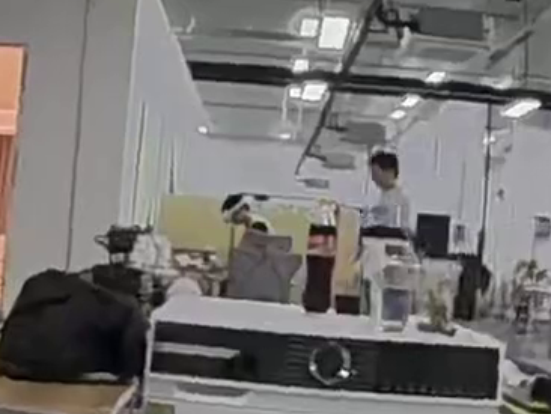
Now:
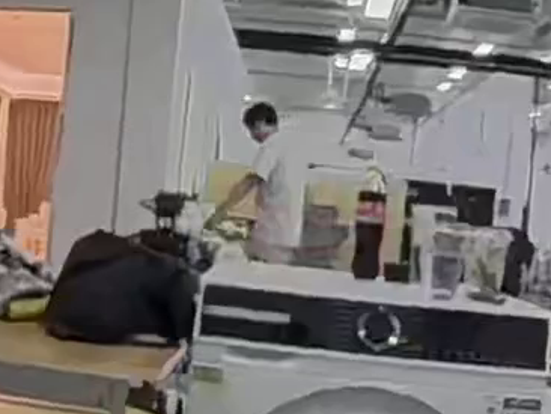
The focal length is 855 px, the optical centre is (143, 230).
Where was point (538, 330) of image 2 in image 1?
[489, 359]
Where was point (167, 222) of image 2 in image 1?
[120, 257]
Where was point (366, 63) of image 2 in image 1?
[320, 94]
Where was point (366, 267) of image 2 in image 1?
[317, 299]
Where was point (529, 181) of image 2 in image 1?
[483, 207]
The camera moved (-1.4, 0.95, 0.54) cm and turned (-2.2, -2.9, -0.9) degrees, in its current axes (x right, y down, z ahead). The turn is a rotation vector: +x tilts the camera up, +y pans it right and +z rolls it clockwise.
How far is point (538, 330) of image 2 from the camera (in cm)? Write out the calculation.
Match in image 1: (489, 359)
Lens distortion: too large to triangulate
Depth ≈ 128.2 cm
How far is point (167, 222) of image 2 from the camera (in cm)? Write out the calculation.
Match in image 1: (120, 257)
Lens distortion: small
Corrected for the turn = (120, 257) rotated by (2.2, 2.9, 0.9) degrees = (163, 224)
Parallax in x = 163 − 167 = -4 px, too small to triangulate
Depth ≈ 273.4 cm
